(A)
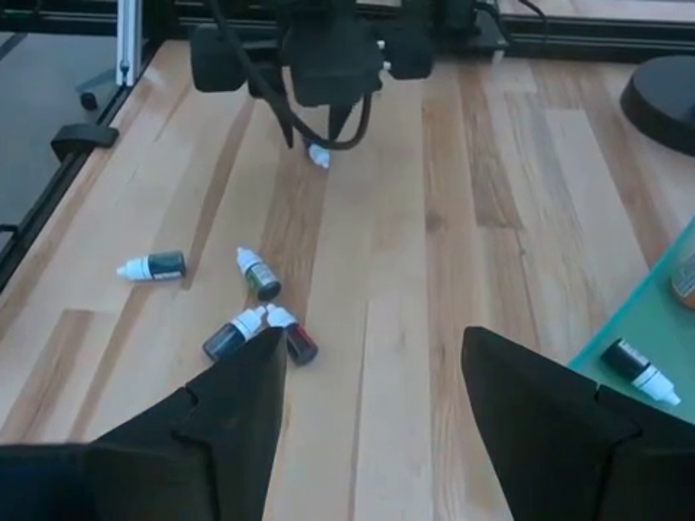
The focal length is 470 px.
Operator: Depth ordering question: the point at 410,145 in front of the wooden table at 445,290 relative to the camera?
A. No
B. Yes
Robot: A
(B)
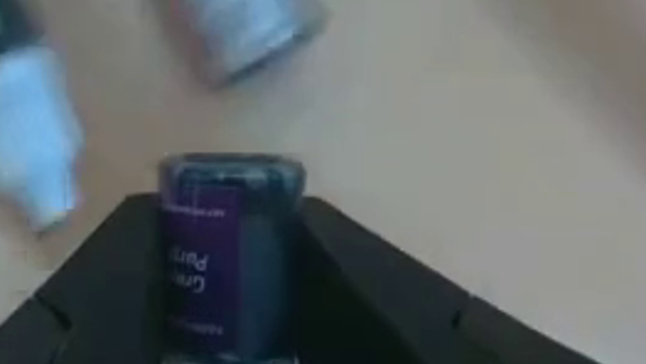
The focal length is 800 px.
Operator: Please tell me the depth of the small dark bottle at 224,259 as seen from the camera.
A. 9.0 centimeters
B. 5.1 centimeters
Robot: A
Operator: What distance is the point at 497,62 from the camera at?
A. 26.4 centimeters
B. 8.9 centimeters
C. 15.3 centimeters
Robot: C
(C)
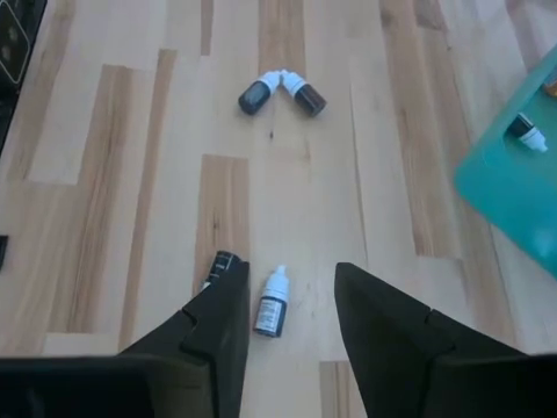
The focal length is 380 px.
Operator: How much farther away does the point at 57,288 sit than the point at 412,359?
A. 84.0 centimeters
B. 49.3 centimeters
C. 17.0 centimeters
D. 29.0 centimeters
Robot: C
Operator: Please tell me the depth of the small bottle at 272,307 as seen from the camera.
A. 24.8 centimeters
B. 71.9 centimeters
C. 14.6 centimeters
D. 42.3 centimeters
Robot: A
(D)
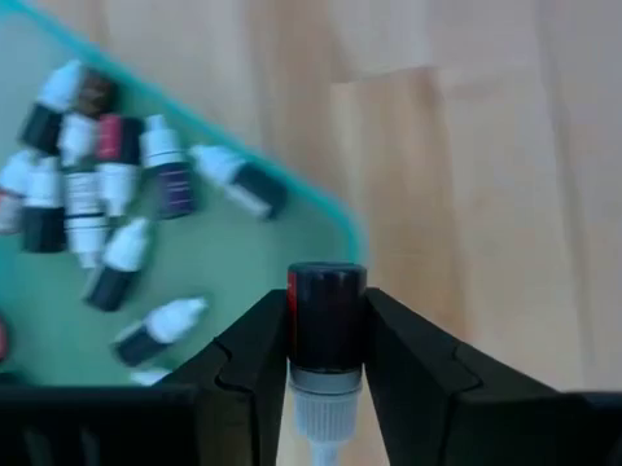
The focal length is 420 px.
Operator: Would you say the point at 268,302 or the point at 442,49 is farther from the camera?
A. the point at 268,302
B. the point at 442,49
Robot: B
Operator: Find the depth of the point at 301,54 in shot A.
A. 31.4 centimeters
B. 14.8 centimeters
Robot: A
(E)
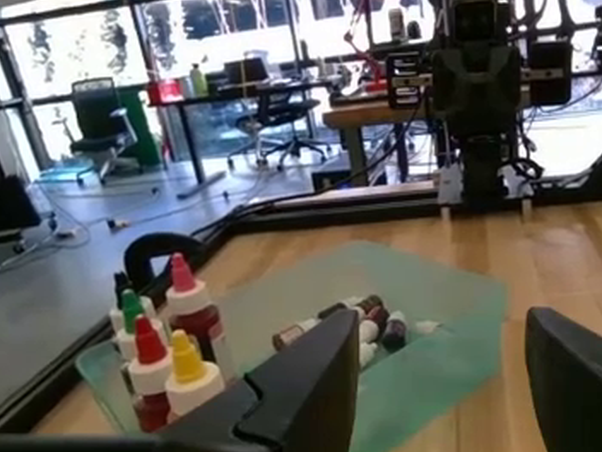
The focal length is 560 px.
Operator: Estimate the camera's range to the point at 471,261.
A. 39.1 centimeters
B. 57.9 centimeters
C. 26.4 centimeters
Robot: B
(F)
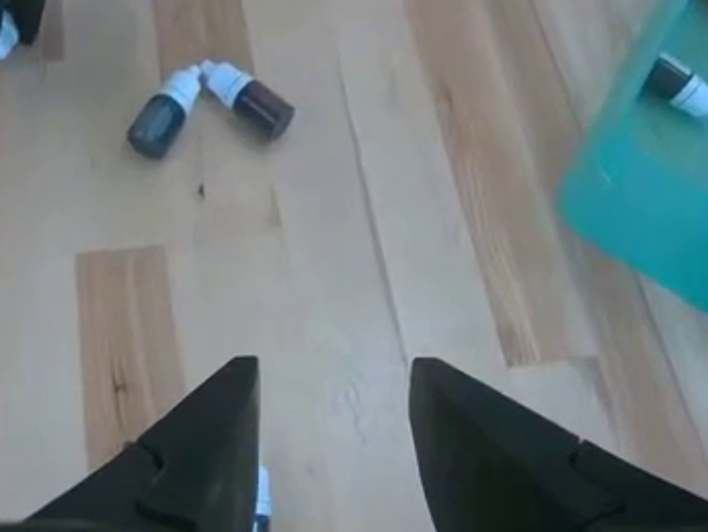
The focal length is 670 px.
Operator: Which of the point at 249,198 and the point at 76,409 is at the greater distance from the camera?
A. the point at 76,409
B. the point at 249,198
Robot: B
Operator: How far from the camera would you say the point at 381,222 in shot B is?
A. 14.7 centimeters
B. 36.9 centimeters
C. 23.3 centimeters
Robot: A
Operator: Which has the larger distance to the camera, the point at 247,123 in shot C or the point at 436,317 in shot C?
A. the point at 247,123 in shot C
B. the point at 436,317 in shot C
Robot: A
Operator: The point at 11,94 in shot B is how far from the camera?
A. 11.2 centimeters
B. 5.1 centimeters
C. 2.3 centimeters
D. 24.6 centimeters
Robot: A
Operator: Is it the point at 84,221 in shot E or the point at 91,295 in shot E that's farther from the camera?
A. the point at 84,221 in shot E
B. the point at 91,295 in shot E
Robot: A
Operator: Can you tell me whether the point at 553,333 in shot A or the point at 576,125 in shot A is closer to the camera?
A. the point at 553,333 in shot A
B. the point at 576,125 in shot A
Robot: A
